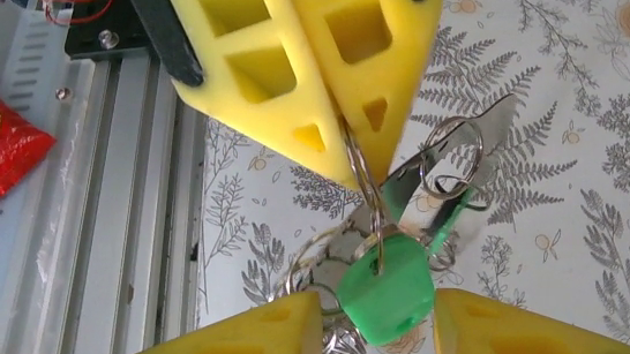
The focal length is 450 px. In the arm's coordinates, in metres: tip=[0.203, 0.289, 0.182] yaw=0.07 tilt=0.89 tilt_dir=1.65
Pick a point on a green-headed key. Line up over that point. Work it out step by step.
Green-headed key: at (387, 293)
Spot straight below the gripper: (378, 314)
Gap right in the image ≈ 0.001 m
Gap up in the image ≈ 0.005 m
Image right, in the arm's axes = (cos(yaw), sin(yaw)) = (cos(0.07), sin(0.07)) = (0.998, 0.070)
Image up, in the arm's axes = (-sin(yaw), cos(yaw)) = (-0.070, 0.998)
Move = gap right × image right + gap up × image up = 0.001 × (0.998, 0.070) + 0.005 × (-0.070, 0.998) = (0.001, 0.005) m
Target = tip + move = (0.203, 0.289) + (0.001, 0.005) = (0.204, 0.294) m
Distance to move = √(0.001² + 0.005²) = 0.005 m
Already lined up (within 0.02 m)? 0.005 < 0.02, so yes
